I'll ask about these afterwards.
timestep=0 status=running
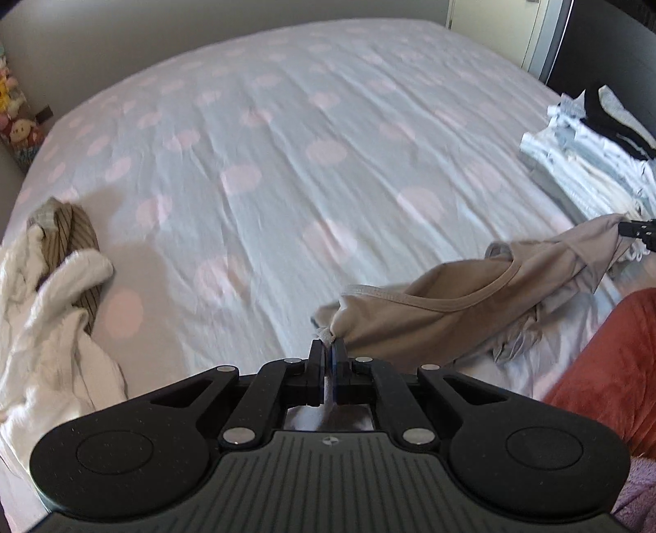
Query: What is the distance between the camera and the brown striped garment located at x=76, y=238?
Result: about 36.7 cm
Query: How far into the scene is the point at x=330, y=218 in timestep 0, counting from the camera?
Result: about 39.7 cm
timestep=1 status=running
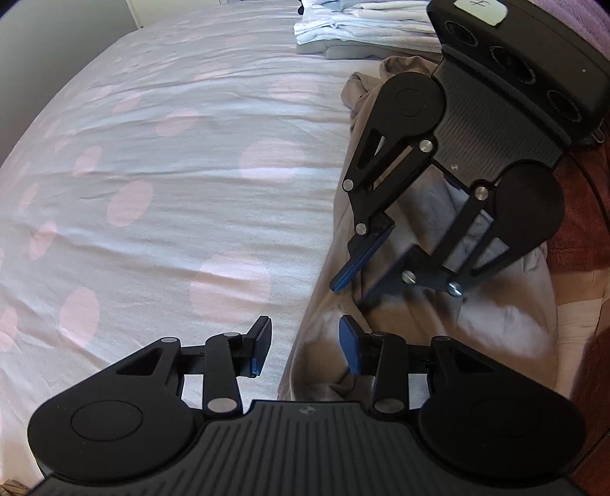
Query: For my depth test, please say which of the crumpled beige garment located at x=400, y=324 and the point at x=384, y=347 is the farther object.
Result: the crumpled beige garment located at x=400, y=324
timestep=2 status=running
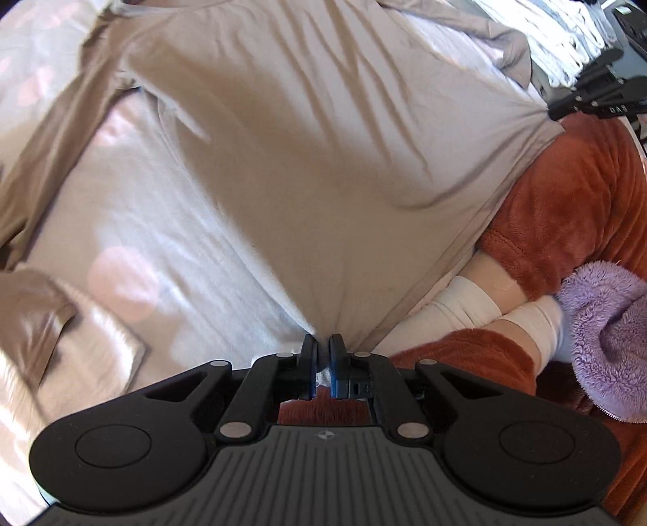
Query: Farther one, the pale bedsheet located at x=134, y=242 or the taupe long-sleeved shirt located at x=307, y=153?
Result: the taupe long-sleeved shirt
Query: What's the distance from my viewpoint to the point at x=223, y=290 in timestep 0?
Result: about 34.6 cm
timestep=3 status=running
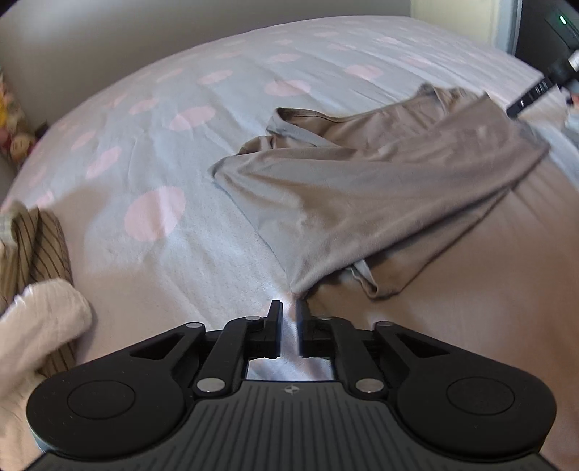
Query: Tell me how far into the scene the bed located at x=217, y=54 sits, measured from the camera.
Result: about 56.4 cm
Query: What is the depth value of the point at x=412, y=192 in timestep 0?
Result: about 42.4 cm
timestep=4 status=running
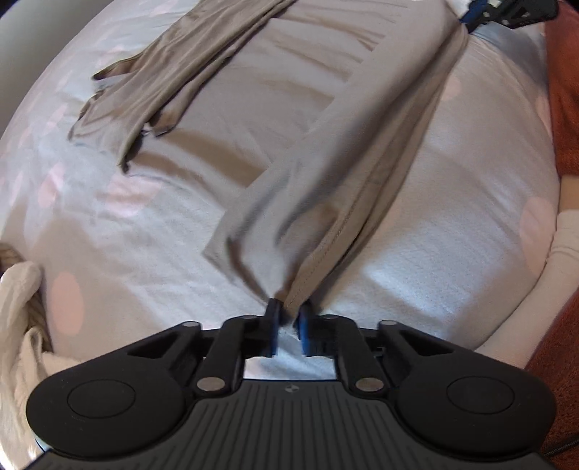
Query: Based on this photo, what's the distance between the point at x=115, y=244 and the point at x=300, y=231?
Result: about 16.3 cm
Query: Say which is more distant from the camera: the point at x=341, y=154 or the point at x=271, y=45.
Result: the point at x=271, y=45
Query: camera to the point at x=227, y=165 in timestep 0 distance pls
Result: about 45.3 cm
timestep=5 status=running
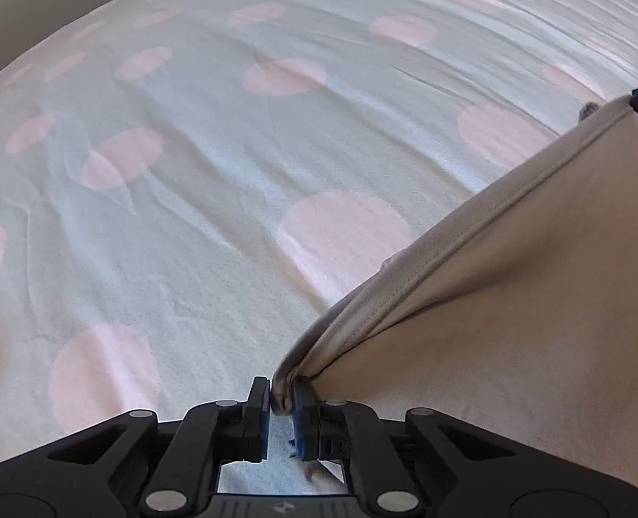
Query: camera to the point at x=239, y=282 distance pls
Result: about 19.6 cm
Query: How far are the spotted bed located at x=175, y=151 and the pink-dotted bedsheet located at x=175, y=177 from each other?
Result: about 3.0 cm
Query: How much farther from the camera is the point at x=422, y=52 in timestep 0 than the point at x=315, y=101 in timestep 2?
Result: 47.3 cm
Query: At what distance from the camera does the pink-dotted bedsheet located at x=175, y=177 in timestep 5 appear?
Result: about 24.6 cm
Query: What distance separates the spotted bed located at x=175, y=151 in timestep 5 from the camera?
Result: about 26.2 cm
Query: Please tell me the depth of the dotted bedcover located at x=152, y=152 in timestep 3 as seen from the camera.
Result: about 29.9 cm
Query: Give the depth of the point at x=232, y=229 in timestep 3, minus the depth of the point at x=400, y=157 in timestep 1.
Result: 6.1 cm
